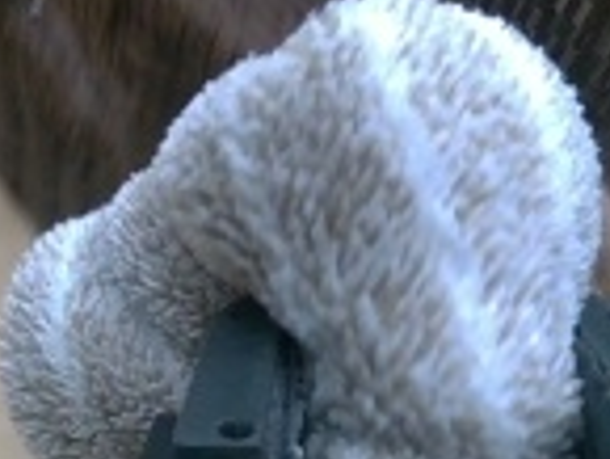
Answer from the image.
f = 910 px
please estimate depth for the spot at (414,364)
Answer in a sentence.
In this image, the depth of the spot at (414,364) is roughly 3.4 in.

Quick one: depth of the spot at (397,376)? Answer in a sentence.
Looking through the camera, the spot at (397,376) is about 3.4 in away.

What distance is there between the spot at (414,364) and the spot at (439,136)? Answer in a sentence.
Between the spot at (414,364) and the spot at (439,136), the distance is 0.9 in.

How far apart, point to point, are the spot at (481,94) and the spot at (73,115)? Answer in a sentence.
The segment joining the spot at (481,94) and the spot at (73,115) has a length of 6.7 in.

Find the distance between the spot at (591,410) and the camera. Answer in a sentence.
The distance between the lens and the spot at (591,410) is 3.4 in.

Please verify whether the lens is less than 8 in from the spot at (481,94). Return a boolean.
True

For this photo, is the spot at (439,136) or the spot at (557,18) closer to the camera? Answer in a sentence.
Between the spot at (439,136) and the spot at (557,18), the one more in the foreground is the spot at (439,136).

I want to know how far the spot at (73,115) is from the camera. Answer in a sentence.
The camera sees the spot at (73,115) at a depth of 9.5 in.

